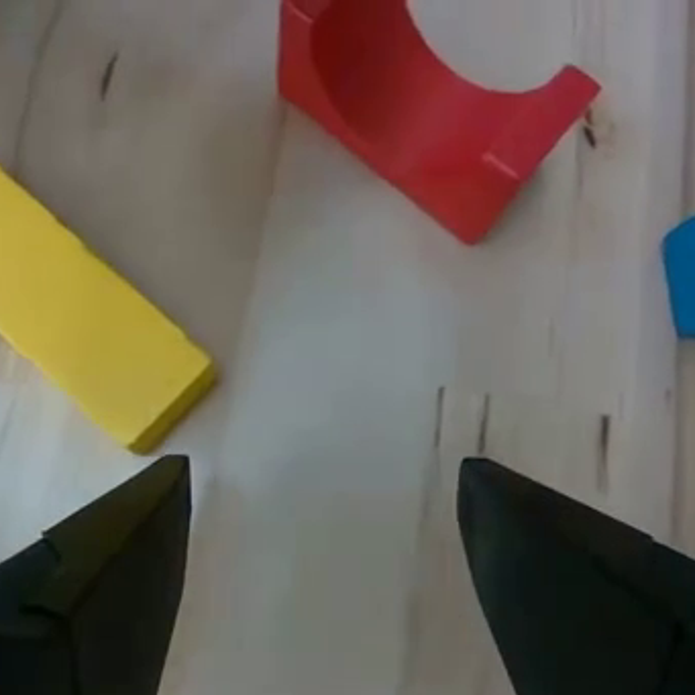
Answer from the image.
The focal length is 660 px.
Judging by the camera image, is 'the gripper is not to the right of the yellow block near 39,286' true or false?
false
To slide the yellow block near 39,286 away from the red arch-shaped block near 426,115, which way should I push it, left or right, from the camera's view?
left
